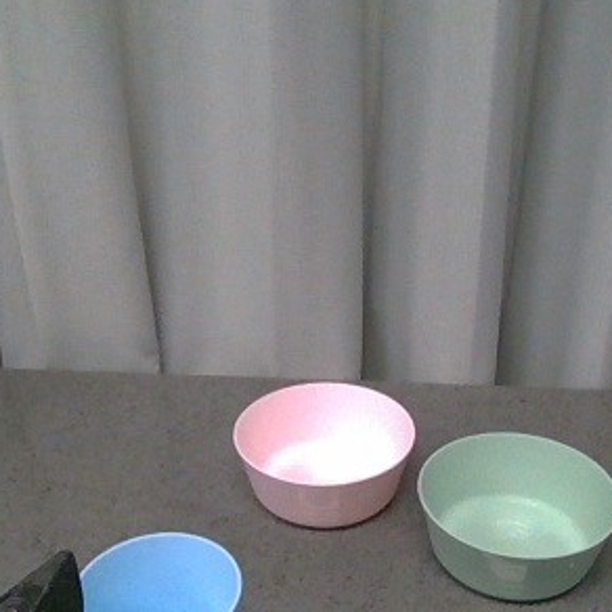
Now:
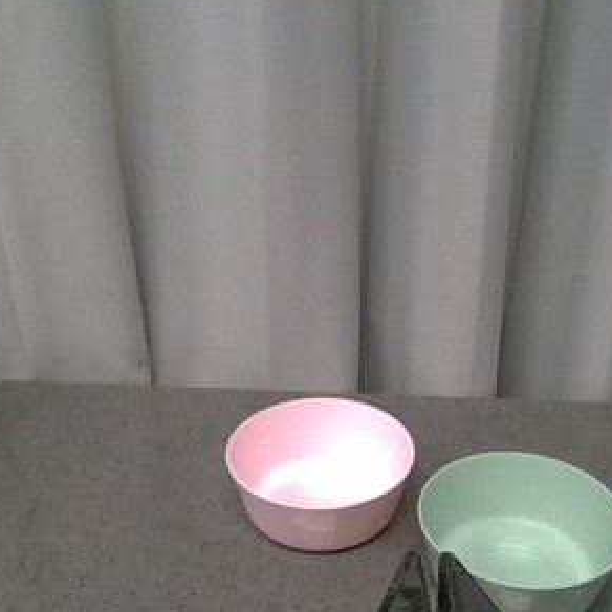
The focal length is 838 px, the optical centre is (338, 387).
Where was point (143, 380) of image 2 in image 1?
[152, 368]
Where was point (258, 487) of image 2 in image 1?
[265, 467]
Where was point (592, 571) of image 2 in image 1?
[584, 544]
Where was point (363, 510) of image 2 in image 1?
[365, 488]
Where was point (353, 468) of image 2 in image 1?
[356, 449]
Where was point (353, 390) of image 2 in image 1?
[356, 377]
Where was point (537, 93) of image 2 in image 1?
[534, 88]
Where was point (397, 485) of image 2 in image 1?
[397, 464]
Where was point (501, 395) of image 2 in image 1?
[500, 382]
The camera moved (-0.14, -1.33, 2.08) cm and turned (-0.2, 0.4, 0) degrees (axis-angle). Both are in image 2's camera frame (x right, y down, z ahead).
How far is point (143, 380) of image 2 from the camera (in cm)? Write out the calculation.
Match in image 1: (152, 368)
Lens distortion: small
With the camera's turn undone = (152, 368) rotated by (0.2, -0.4, 0) degrees = (146, 365)
Shift in y = 365 - 380 = -15 px
Pixels from centre = 365 - 387 = -22 px
Depth = (focal length × move down - pixels from centre × move ahead) / shift = (838 × (-1.33) - (-22) × 2.08) / (-15) = (-1114.54 - (-45.76)) / (-15) = -1068.78 / (-15) = 71.3 cm
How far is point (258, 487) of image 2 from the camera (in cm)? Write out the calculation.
Match in image 1: (265, 467)
Lens distortion: small
With the camera's turn undone = (265, 467) rotated by (0.2, -0.4, 0) degrees = (259, 464)
Shift in y = 464 - 487 = -23 px
Pixels from centre = 464 - 387 = 77 px
Depth = (focal length × move down - pixels from centre × move ahead) / shift = (838 × (-1.33) - 77 × 2.08) / (-23) = (-1114.54 - 160.16) / (-23) = -1274.7 / (-23) = 55.4 cm
